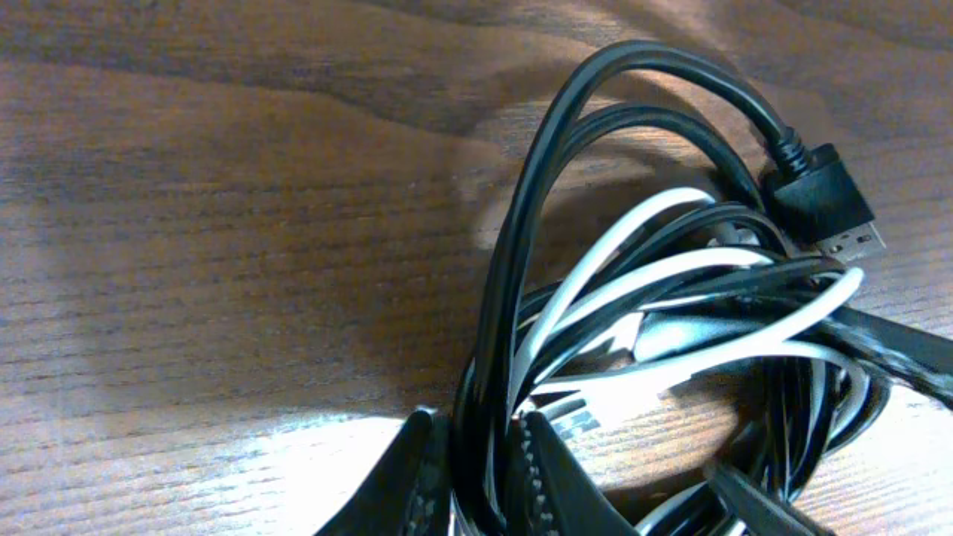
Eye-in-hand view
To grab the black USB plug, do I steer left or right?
right

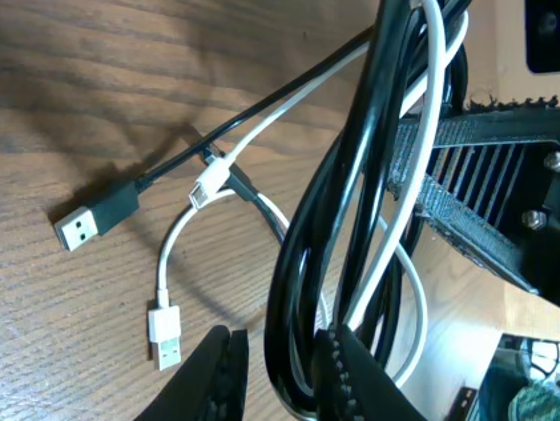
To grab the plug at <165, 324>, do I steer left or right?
left

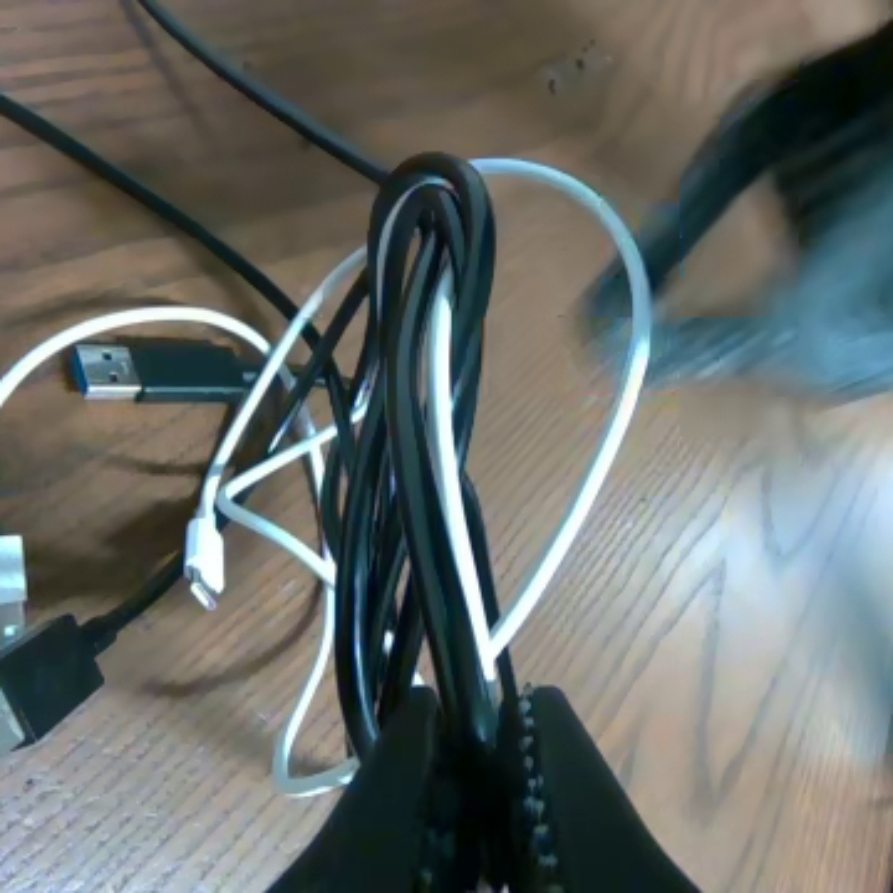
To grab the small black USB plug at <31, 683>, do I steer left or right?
left

